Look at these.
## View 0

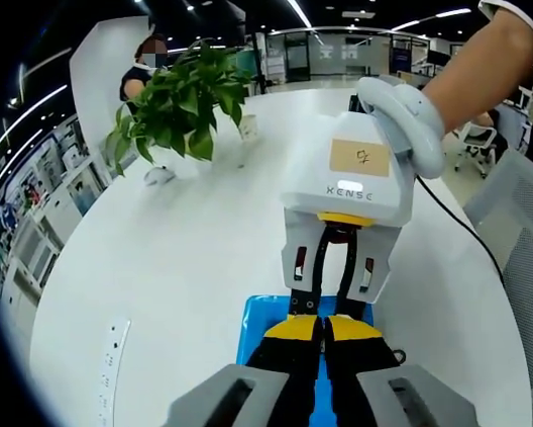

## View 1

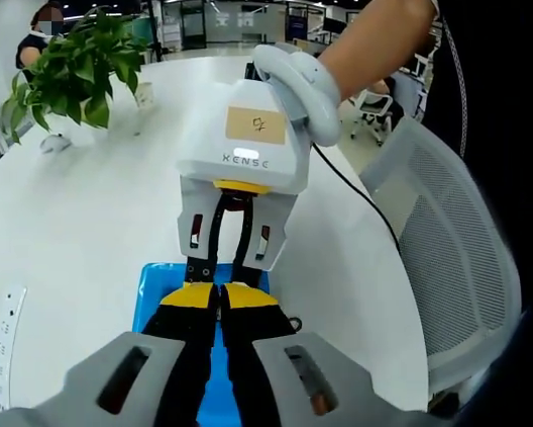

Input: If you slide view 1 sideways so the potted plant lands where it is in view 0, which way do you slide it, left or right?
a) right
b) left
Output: a) right
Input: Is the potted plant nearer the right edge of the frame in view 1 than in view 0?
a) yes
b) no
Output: b) no
